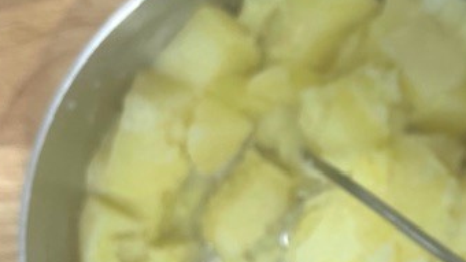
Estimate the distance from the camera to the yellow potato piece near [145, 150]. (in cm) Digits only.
42.3

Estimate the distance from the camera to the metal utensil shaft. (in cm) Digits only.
42.3

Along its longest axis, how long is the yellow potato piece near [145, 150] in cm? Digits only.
4.2

